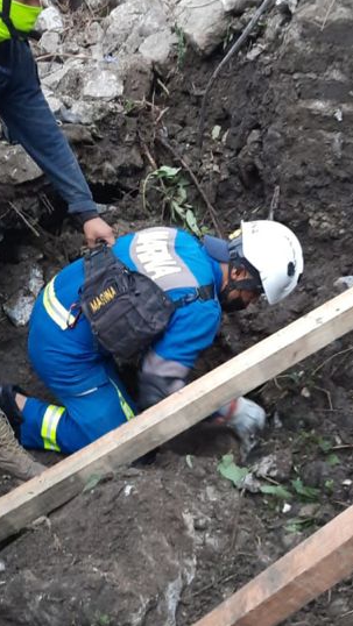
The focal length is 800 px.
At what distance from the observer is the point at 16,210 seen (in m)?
4.37

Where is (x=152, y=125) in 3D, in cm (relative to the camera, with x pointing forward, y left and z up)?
(470, 14, 111)

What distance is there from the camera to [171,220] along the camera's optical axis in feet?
15.0

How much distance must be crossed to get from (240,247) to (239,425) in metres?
0.80

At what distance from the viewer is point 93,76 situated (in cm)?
481

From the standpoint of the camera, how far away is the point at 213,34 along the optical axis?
462 cm

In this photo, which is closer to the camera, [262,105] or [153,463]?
[153,463]

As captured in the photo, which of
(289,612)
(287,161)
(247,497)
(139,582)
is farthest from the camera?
(287,161)

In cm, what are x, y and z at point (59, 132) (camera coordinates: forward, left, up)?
(379, 55, 86)

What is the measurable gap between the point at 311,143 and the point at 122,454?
191cm

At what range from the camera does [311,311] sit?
11.5 ft

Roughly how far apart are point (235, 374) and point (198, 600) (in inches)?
32.9

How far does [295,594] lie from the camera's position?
84.0 inches

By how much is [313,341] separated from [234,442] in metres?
0.72

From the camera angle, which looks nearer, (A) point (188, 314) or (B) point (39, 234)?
(A) point (188, 314)

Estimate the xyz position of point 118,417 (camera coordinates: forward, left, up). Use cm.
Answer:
(376, 27, -49)

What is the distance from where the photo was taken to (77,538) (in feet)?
9.26

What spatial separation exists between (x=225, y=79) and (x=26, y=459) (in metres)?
2.45

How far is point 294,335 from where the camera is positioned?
3.12m

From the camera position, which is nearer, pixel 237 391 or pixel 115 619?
pixel 115 619

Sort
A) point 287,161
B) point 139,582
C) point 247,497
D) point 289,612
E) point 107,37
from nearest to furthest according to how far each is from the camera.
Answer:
point 289,612, point 139,582, point 247,497, point 287,161, point 107,37

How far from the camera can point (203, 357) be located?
4078 millimetres

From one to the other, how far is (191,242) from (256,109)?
1.21m
